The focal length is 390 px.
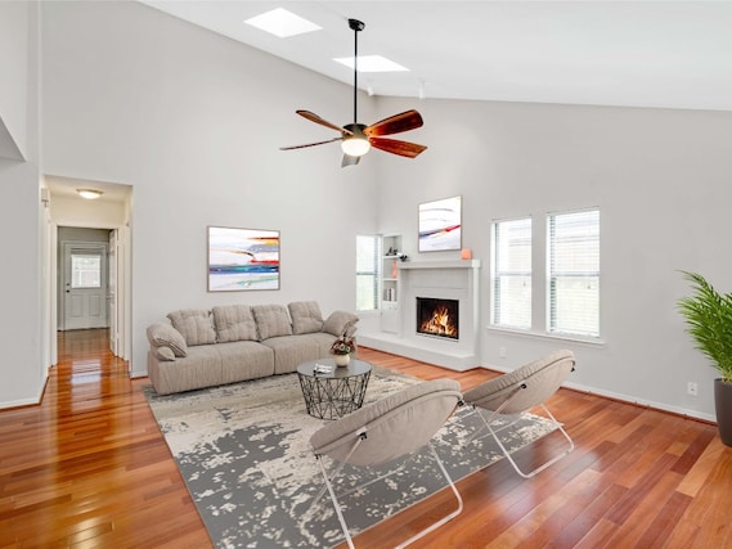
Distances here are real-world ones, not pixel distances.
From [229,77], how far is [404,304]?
444 centimetres

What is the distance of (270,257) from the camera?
6.17 meters

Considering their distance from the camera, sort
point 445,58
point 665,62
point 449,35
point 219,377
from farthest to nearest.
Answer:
point 219,377 → point 445,58 → point 449,35 → point 665,62

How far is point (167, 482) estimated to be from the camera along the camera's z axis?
2.57 m

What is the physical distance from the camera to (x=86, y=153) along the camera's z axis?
471cm

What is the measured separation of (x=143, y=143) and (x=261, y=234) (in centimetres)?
196

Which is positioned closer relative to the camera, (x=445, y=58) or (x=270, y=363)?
(x=445, y=58)

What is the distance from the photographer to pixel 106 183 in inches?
192

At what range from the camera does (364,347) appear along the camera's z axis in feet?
23.1

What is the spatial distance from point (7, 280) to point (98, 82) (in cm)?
256

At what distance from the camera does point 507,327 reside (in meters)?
5.38

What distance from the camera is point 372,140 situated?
3.76 m

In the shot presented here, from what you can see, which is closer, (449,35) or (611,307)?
(449,35)

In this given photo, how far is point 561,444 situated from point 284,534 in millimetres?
2300

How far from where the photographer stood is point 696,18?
199 cm

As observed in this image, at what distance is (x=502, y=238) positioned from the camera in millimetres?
5494

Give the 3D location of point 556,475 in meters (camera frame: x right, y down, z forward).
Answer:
(1.31, 1.38, 2.69)

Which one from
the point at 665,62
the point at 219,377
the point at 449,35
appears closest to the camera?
the point at 665,62

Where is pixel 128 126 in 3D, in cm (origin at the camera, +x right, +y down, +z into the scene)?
(-303, -189, 497)

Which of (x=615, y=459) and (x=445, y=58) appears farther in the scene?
(x=445, y=58)

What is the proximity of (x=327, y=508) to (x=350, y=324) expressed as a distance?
3.50 metres

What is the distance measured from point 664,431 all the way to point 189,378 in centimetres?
474

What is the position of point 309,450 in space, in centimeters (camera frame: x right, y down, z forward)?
(-44, 136, 302)
